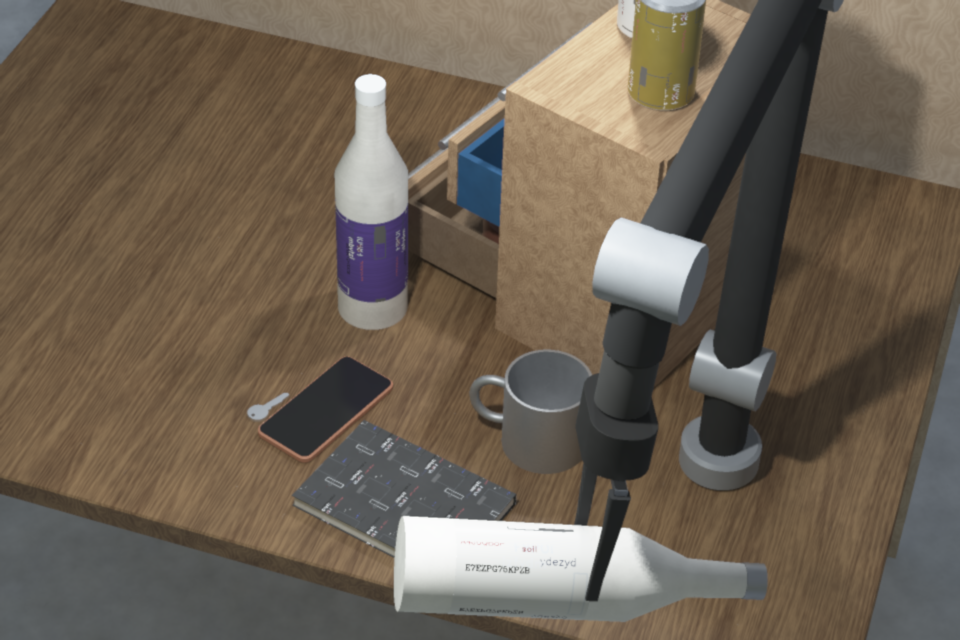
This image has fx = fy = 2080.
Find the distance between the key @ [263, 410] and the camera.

2.15 m.

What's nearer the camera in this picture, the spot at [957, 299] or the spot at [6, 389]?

The spot at [6, 389].

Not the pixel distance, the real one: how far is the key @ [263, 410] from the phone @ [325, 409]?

0.06 m.

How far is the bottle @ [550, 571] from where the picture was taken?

1.65 m.

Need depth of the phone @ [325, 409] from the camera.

2.14 m.

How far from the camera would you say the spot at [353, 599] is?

2.87 m.

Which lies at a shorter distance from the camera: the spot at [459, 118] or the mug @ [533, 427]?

The mug @ [533, 427].

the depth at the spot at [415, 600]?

1.64 m.

